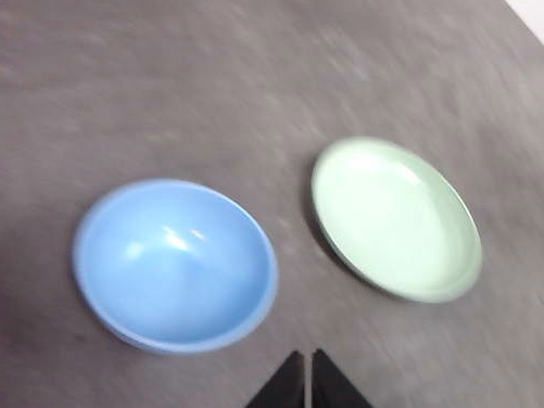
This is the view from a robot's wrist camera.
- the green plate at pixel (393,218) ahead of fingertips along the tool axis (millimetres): 409
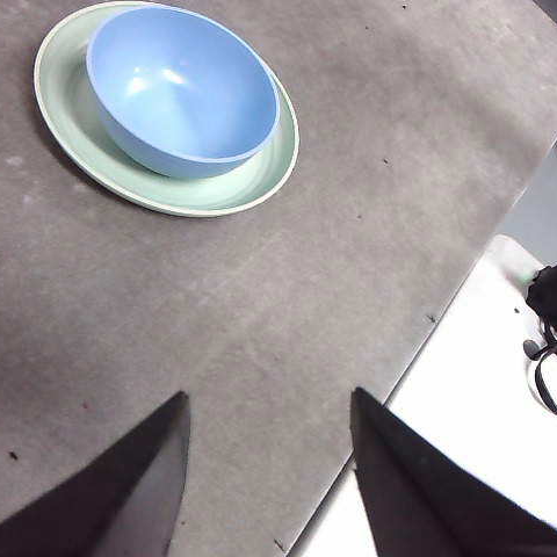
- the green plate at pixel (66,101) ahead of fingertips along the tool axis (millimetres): 291
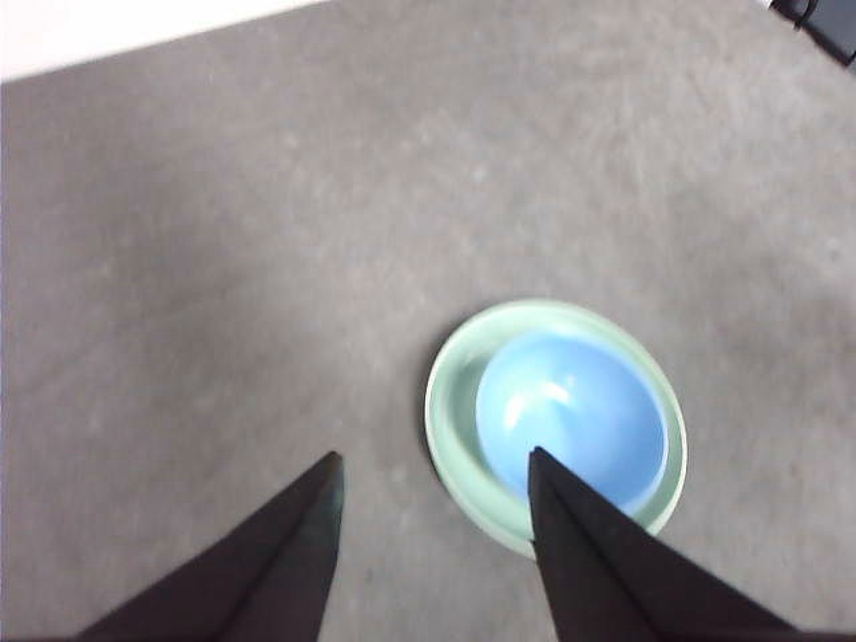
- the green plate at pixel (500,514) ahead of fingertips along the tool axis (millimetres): 245
